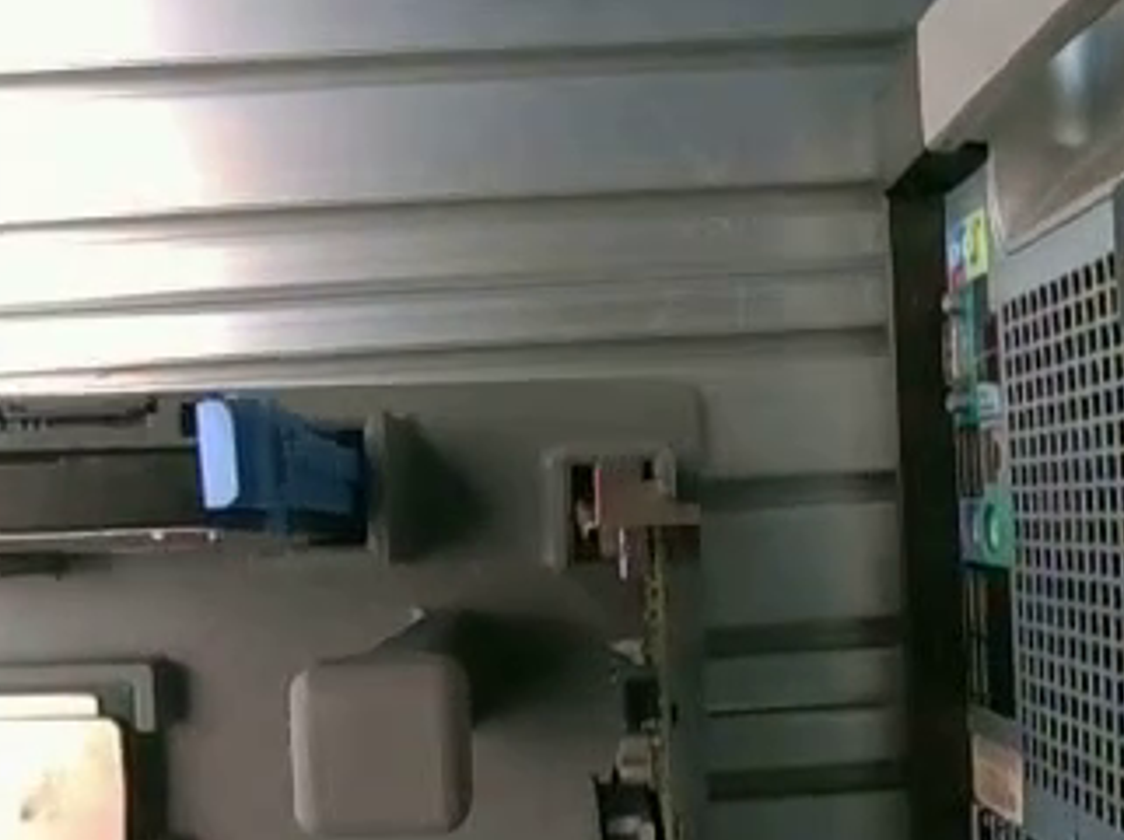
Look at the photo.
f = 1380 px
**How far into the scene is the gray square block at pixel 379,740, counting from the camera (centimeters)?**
About 23 cm from the camera.

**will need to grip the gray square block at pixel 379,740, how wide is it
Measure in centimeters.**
Probably around 3 cm.

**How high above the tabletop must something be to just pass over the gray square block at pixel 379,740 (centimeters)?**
Its top is 14 cm up.

